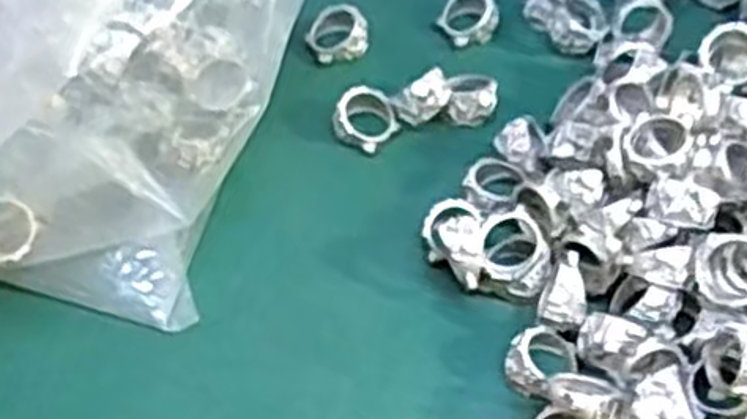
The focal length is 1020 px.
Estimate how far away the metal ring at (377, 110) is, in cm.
41.6
